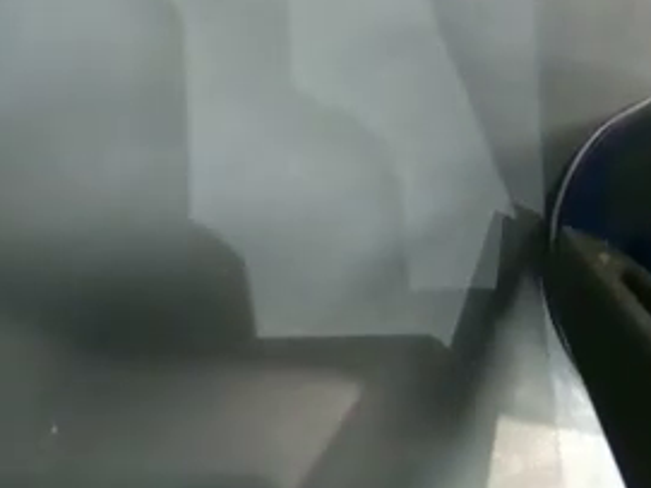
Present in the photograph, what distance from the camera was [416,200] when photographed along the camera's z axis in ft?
0.498

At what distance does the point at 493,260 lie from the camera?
153mm

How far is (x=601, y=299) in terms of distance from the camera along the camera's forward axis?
0.118 metres

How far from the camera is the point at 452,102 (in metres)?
0.158

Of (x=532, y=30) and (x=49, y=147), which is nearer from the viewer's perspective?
(x=49, y=147)

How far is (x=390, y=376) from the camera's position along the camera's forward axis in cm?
14.3

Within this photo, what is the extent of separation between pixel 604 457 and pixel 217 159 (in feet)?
0.288

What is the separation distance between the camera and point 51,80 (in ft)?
0.460

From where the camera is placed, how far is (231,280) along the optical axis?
0.140 m

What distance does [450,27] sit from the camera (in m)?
0.161

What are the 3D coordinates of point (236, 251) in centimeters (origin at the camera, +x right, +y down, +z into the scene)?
(-1.6, 0.1, 14.2)

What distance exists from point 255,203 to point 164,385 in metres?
0.037

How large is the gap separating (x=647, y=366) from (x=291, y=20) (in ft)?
0.288

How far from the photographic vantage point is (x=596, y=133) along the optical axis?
16.2 cm

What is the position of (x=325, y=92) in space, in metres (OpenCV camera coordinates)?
(0.000, -0.028, 0.152)

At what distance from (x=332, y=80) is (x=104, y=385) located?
71mm

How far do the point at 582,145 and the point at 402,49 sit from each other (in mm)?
39

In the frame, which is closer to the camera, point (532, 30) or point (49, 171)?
point (49, 171)

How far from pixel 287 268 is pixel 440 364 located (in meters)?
0.032

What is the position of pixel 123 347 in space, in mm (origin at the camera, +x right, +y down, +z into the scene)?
(-35, 18, 134)

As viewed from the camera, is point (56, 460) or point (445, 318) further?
point (445, 318)
